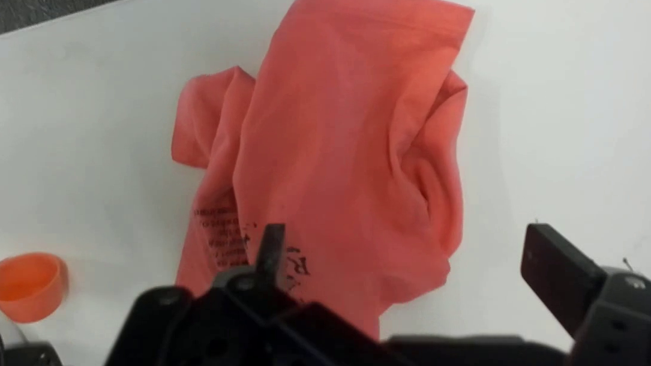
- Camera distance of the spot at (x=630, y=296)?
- ~10.9 centimetres.
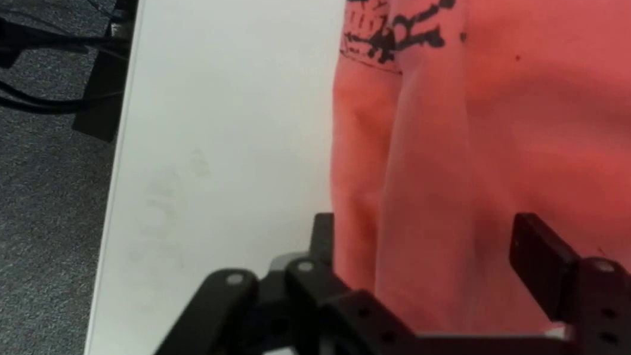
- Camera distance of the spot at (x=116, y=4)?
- ~82.0 centimetres.
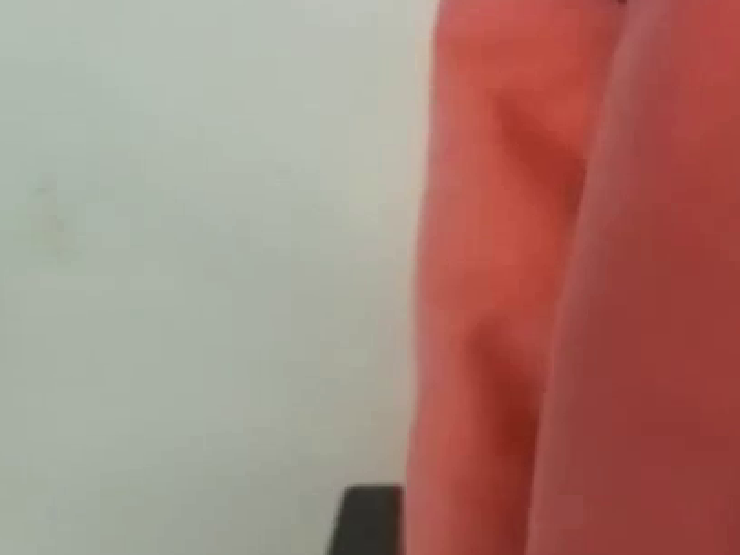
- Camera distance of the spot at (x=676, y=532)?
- ~17.1 centimetres.
